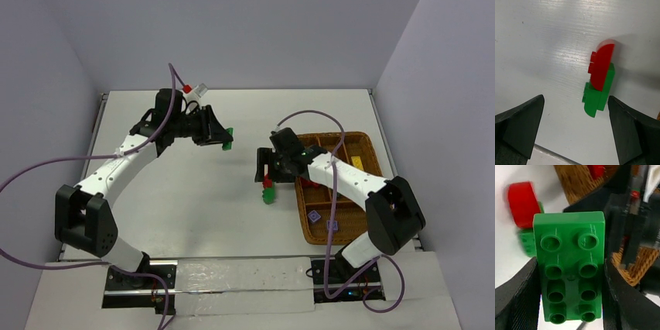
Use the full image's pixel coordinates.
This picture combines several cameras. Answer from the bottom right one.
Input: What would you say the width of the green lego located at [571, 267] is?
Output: ~2.9 centimetres
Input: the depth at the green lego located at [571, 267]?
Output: ~13.0 centimetres
